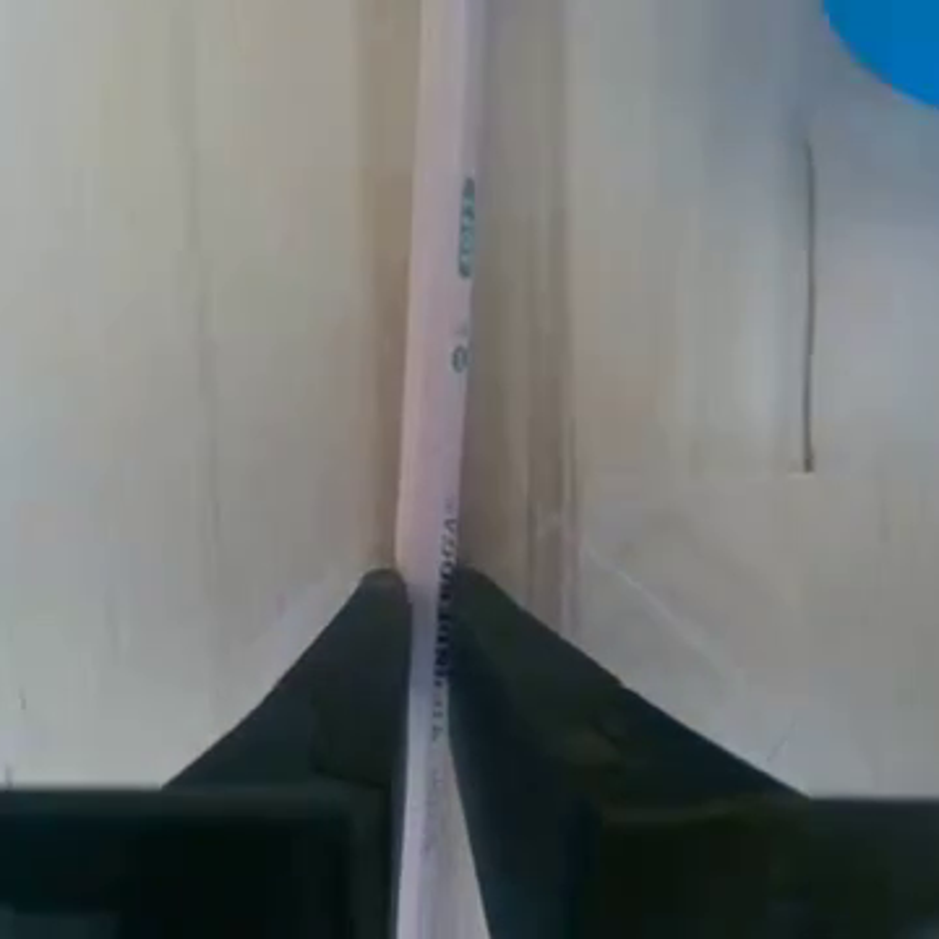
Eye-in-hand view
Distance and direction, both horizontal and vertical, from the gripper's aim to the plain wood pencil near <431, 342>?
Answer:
0.1 inches to the left; 1.5 inches up
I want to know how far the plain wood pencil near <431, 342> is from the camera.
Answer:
about 3.5 inches
